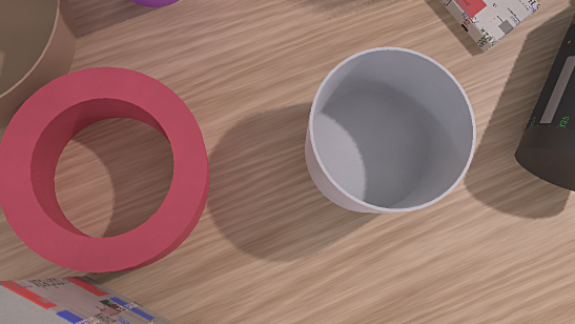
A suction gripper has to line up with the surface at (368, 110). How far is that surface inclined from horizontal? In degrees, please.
0
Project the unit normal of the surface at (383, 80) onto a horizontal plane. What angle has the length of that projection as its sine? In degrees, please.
85
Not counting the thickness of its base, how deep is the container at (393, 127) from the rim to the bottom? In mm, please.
65
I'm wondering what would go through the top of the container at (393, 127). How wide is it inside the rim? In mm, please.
85
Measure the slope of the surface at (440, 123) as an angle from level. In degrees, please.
85
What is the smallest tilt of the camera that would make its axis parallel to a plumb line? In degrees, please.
10
